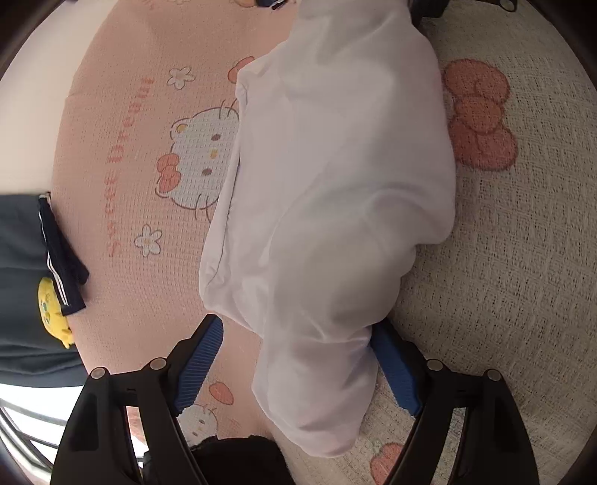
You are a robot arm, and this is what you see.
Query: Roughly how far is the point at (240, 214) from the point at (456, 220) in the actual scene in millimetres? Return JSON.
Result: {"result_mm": 222}
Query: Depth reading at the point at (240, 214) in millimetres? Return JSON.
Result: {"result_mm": 254}
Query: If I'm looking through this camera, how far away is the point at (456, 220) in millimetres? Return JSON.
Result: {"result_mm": 72}
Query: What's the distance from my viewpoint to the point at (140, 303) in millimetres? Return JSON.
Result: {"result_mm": 361}
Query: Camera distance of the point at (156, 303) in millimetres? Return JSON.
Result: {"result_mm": 363}
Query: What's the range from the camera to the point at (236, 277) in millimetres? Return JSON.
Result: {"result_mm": 260}
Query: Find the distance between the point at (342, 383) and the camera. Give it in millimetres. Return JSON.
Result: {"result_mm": 94}
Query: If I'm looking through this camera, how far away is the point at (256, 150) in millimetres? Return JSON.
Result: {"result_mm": 220}
